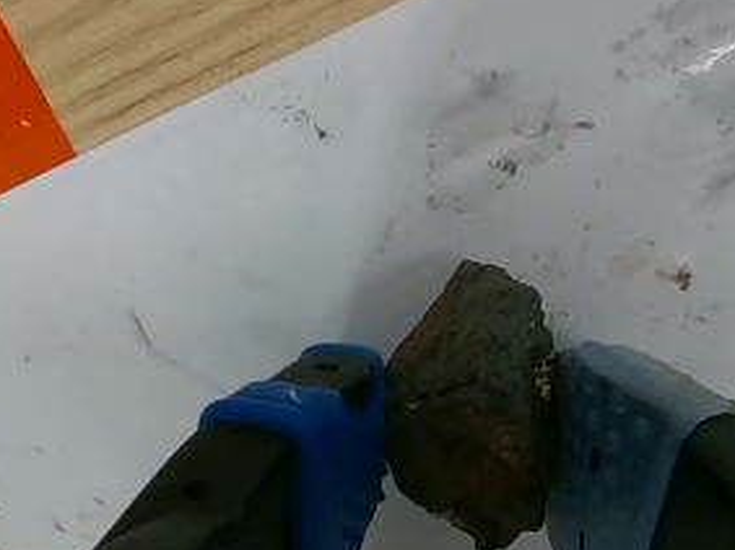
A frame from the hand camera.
**Question:** Report the depth value at pixel (149, 71). In m, please. Leave out the unit.
**Answer:** 0.110

**Question:** Please estimate how far pixel (71, 16) lies from pixel (149, 71). In m, please. Leave out the unit.
**Answer:** 0.010

**Question:** What is the depth value of pixel (71, 16), in m? Leave out the unit.
**Answer:** 0.108

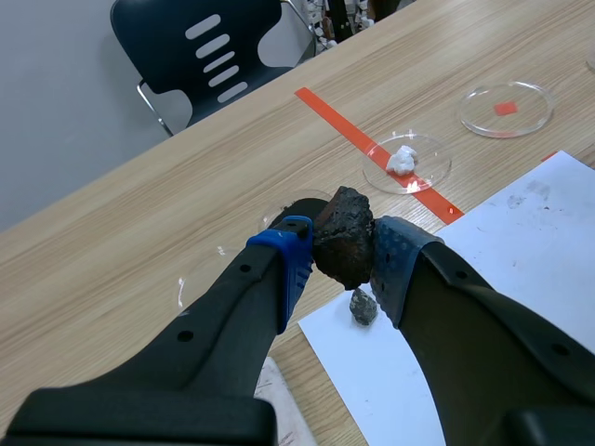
**Question:** Report the depth value at the dark rock near (341, 224). In m, please. Leave out the unit.
**Answer:** 0.131

**Question:** Please estimate how far pixel (222, 320) lies from the dark rock near (341, 224). In m, please. Leave out the unit.
**Answer:** 0.063

**Question:** What is the depth value of pixel (120, 194), in m? Leave out the unit.
**Answer:** 0.504

